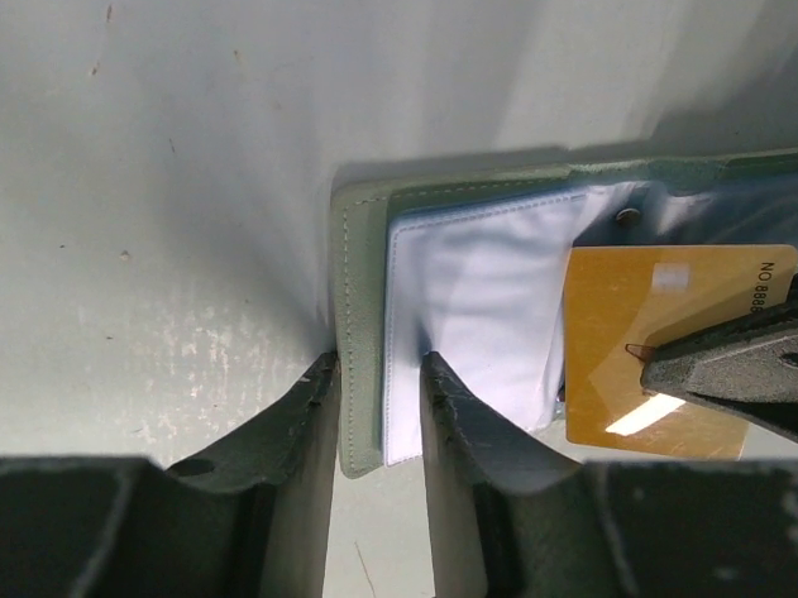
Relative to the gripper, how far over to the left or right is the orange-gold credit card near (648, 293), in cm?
7.4cm right

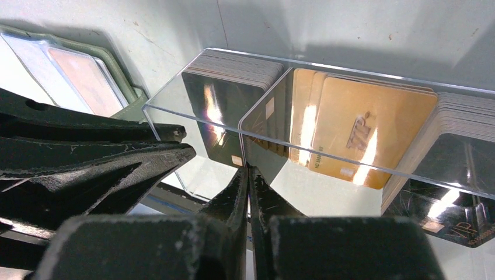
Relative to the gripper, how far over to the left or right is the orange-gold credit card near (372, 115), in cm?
6.7cm right

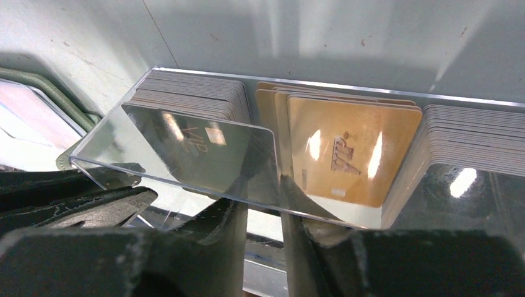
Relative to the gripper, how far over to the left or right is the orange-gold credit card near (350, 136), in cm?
4.0cm right

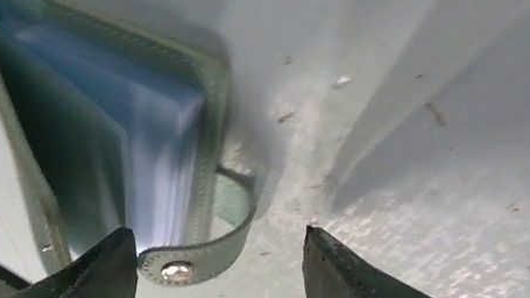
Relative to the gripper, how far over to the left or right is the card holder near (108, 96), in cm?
3.0cm left

